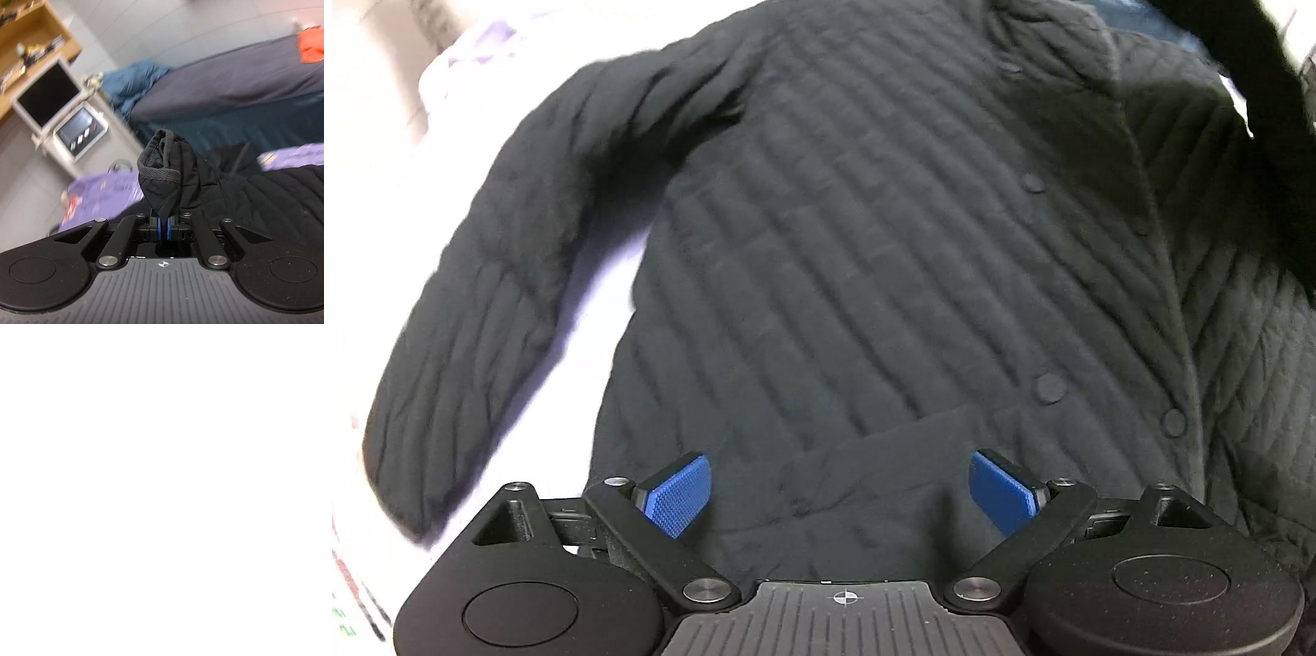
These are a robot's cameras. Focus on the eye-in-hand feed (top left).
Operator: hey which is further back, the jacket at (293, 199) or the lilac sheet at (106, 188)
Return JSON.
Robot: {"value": "lilac sheet"}
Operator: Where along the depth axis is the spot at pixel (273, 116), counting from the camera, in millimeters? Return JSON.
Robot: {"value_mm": 652}
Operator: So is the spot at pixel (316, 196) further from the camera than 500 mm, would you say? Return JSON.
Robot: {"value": false}
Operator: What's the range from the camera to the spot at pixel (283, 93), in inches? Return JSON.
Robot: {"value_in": 21.6}
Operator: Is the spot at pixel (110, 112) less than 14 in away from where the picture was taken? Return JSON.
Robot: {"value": false}
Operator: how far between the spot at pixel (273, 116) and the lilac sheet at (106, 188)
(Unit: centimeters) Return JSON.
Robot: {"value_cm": 71.6}
